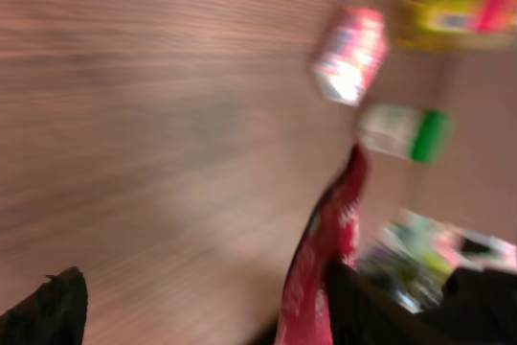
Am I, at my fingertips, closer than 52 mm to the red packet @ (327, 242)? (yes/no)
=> yes
